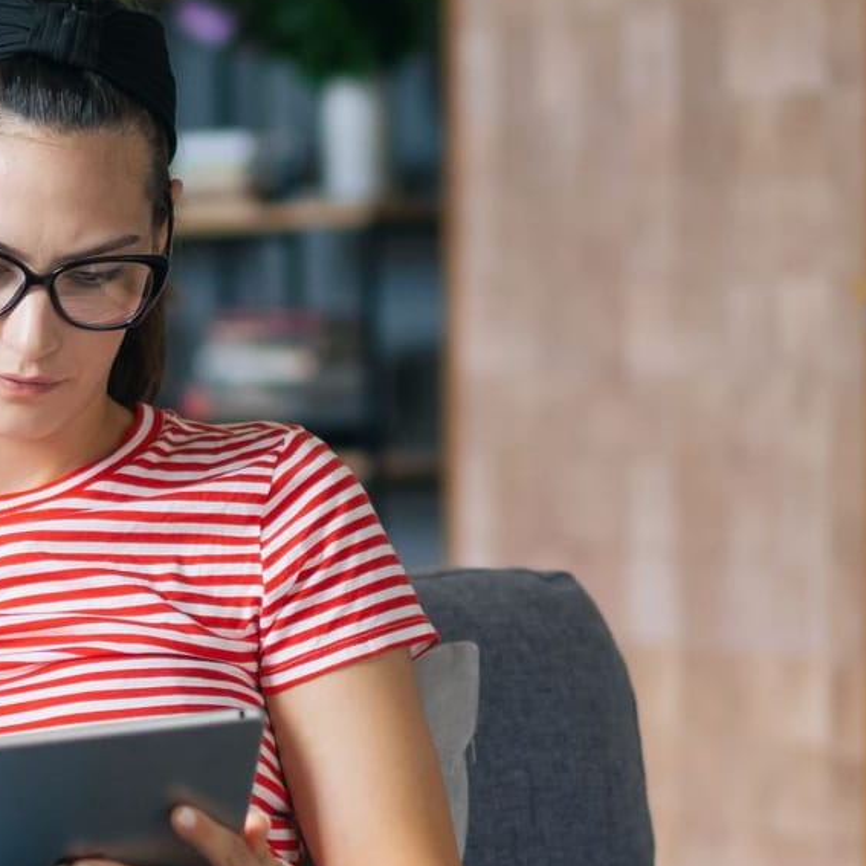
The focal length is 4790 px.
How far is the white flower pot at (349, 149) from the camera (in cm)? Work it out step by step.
Edges: (353, 78), (353, 205)
Physical span ≈ 16.2 cm
Span in pixels = 205 - 78 = 127 px
Depth = focal length · physical span / span in pixels = 4790 · 16.2 / 127 = 611.0 cm
